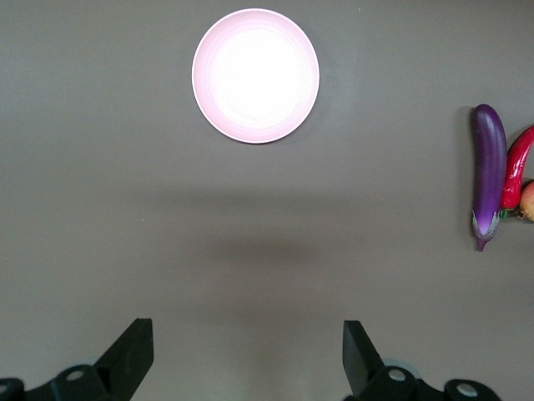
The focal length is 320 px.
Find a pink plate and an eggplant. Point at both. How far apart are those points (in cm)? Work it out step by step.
Pink plate: pixel (254, 63), depth: about 50.8 cm
Eggplant: pixel (490, 138), depth: about 50.6 cm
Difference in the image plane: about 39.0 cm
Depth difference = 50.8 - 50.6 = 0.2 cm
Total distance = sqrt(difference in the image plane^2 + depth difference^2) = sqrt(39.0^2 + 0.2^2) = 39.0 cm
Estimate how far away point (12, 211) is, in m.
0.57
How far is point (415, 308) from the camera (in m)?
0.60
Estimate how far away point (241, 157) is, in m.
0.55
